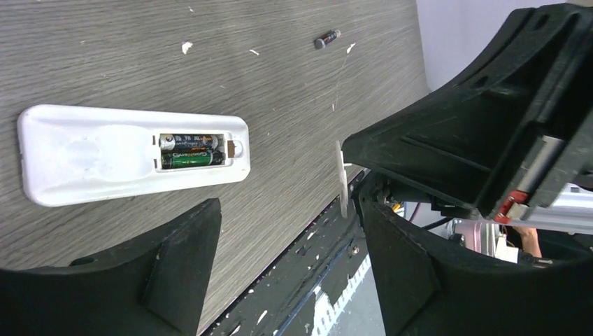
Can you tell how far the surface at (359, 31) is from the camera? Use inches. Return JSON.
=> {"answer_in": 15.6}
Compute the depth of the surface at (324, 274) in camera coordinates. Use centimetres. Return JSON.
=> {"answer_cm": 33.8}
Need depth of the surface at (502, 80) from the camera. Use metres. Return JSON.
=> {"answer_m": 0.144}
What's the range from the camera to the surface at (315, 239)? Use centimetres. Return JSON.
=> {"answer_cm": 32.8}
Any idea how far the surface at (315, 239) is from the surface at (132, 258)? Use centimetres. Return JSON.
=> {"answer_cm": 26.6}
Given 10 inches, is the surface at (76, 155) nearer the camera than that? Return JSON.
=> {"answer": true}
